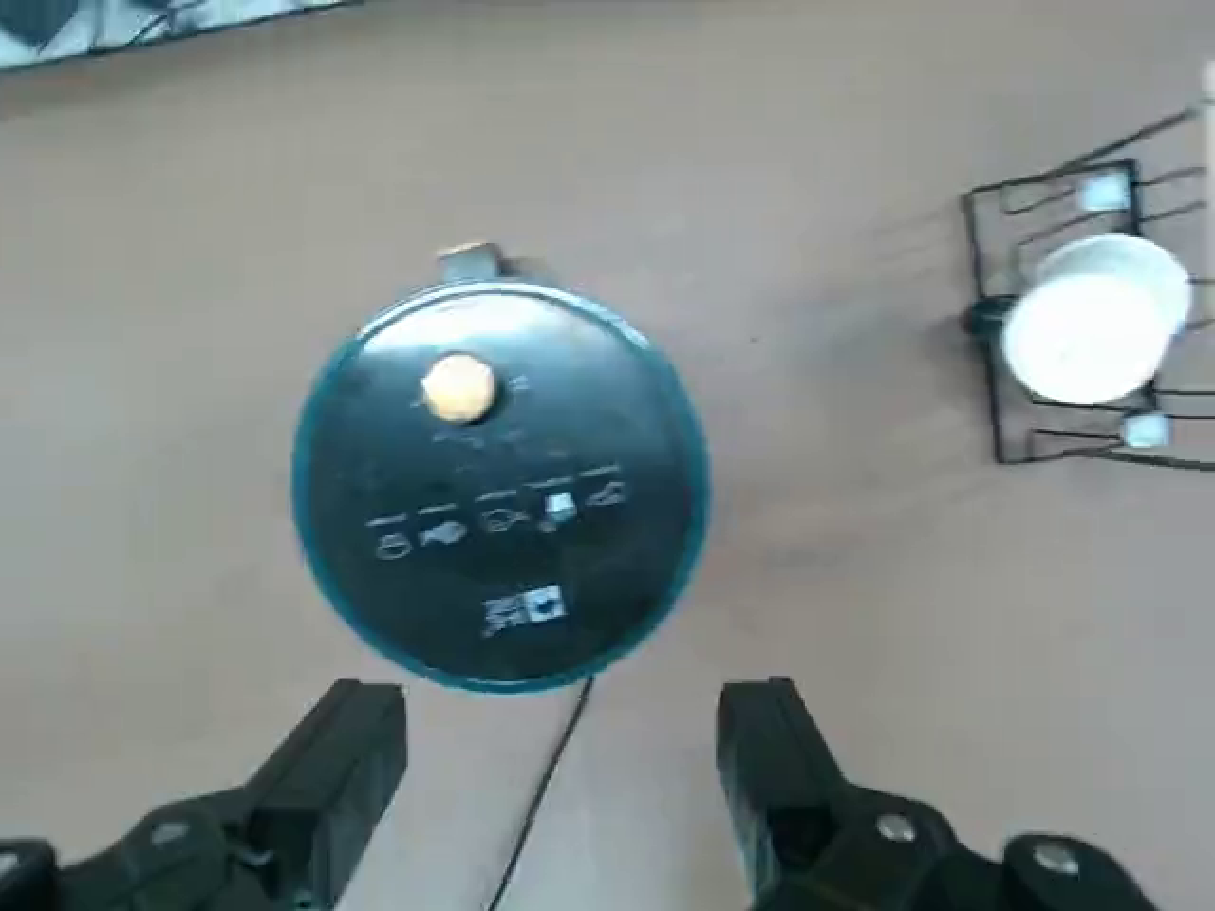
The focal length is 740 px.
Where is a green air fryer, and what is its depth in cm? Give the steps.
Position in the image: (496, 481)
Edge pixels: (344, 345), (657, 624)
Apparent span = √((657 - 344)² + (624 - 345)²) = 419 px
Physical span ≈ 20.9 cm
Depth = focal length × physical span / apparent span = 740 × 20.9 / 419 = 36.9 cm
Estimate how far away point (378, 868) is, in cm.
67.4
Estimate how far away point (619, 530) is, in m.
0.365
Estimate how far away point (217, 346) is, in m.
0.617
